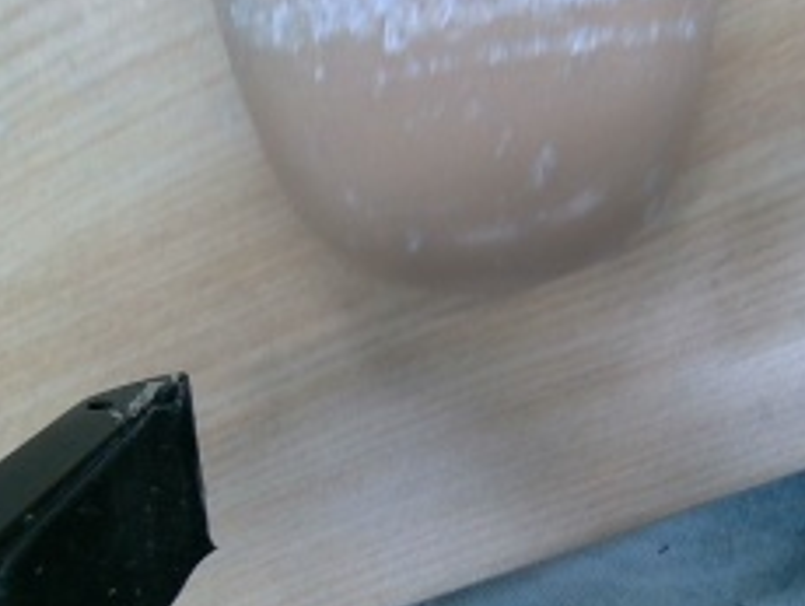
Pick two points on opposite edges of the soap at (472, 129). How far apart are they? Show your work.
Physical size ≈ 5.1 cm
Endpoints: (257, 129), (687, 129)
Apparent size = 687 - 257 = 430 px
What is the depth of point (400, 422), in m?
0.127
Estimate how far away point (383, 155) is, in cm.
8.4
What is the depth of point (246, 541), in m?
0.137
